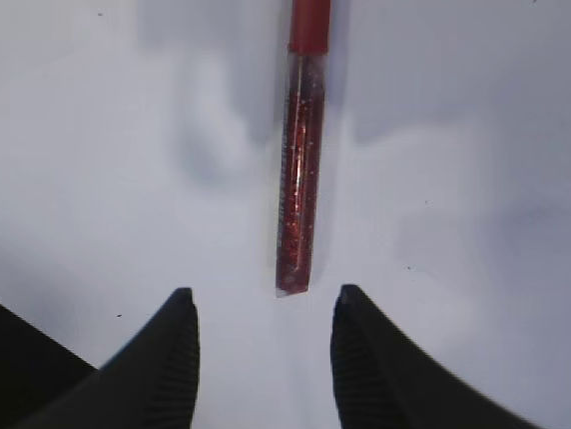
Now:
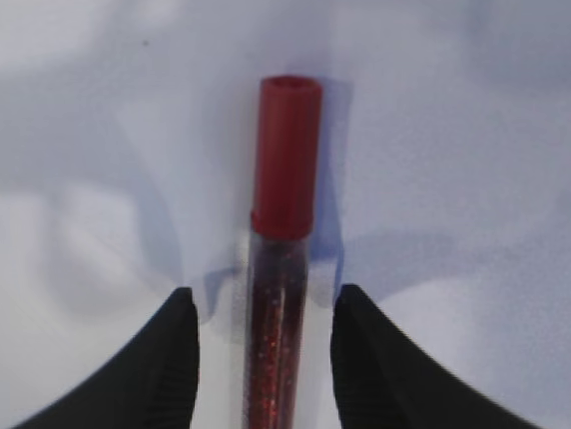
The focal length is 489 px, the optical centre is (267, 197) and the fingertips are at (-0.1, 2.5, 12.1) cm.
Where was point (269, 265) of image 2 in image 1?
[299, 73]
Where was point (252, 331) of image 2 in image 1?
[286, 130]
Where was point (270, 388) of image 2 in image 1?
[298, 176]
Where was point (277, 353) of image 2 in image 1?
[304, 145]
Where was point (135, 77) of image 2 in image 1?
out of view
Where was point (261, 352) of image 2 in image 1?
[293, 145]
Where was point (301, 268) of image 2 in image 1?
[321, 78]
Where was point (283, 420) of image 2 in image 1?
[307, 207]
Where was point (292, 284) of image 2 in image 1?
[315, 88]
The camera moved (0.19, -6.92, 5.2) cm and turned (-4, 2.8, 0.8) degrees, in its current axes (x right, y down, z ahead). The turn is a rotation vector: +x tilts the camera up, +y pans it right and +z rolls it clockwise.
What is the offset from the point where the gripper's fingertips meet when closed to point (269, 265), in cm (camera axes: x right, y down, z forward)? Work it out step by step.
In image 1: (299, 73)
Lens distortion: small
Without the rotation = (299, 73) rotated by (4, -2.8, -0.8) degrees = (273, 36)
Shift in y = 36 − 265 = -229 px
Pixels from centre = 36 − 197 = -161 px
Depth = (focal length × move down − pixels from centre × move ahead) / shift = (489 × (-6.92) − (-161) × 5.2) / (-229) = (-3383.88 − (-837.2)) / (-229) = -2546.68 / (-229) = 11.1 cm
Right of the camera = (x − centre x) × depth / focal length = (269 − 267) × 11.1 / 489 = 0.0 cm
Down from the camera = (y − centre y) × depth / focal length = (265 − 197) × 11.1 / 489 = 1.5 cm
Offset = (right, down, depth) − fingertips = (0.0, 1.5, 11.1) − (-0.1, 2.5, 12.1) = (0.1, -1.0, -1.0) cm
Between the fingers? maybe
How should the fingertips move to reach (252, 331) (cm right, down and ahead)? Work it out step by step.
In image 1: (286, 130)
Lens distortion: small
Without the rotation = (286, 130) rotated by (4, -2.8, -0.8) degrees = (261, 95)
Shift in y = 95 − 331 = -236 px
Pixels from centre = 95 − 197 = -102 px
Depth = (focal length × move down − pixels from centre × move ahead) / shift = (489 × (-6.92) − (-102) × 5.2) / (-236) = (-3383.88 − (-530.4)) / (-236) = -2853.48 / (-236) = 12.1 cm
Right of the camera = (x − centre x) × depth / focal length = (252 − 267) × 12.1 / 489 = -0.4 cm
Down from the camera = (y − centre y) × depth / focal length = (331 − 197) × 12.1 / 489 = 3.3 cm
Offset = (right, down, depth) − fingertips = (-0.4, 3.3, 12.1) − (-0.1, 2.5, 12.1) = (-0.3, 0.8, 0.0) cm
Between the fingers? yes
